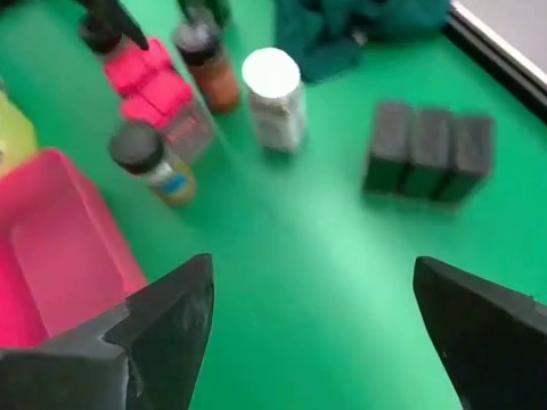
Of the point at (187, 88) and the point at (418, 277), the one with the larger depth is the point at (187, 88).
Seen from the camera, the point at (422, 173) lies at a depth of 12 inches.
From where the picture was taken, the point at (90, 302) is about 15 inches away.
